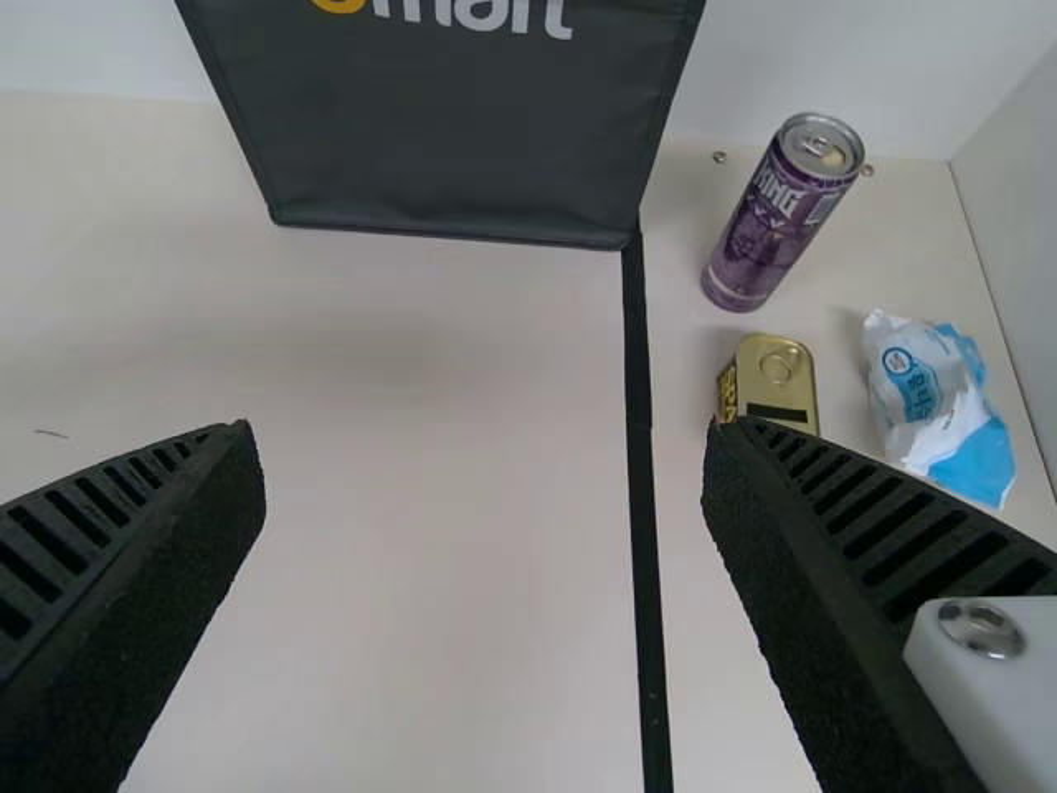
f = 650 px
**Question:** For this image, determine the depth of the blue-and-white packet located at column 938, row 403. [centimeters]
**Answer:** 43.6 centimeters

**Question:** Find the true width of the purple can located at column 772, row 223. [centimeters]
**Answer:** 5.6 centimeters

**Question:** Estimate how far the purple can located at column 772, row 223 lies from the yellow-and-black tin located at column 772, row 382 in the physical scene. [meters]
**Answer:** 0.107 meters

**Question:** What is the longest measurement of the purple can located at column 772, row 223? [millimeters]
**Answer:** 159 millimeters

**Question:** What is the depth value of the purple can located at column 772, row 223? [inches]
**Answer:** 16.8 inches

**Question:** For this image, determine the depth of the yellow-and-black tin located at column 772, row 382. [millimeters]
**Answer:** 447 millimeters

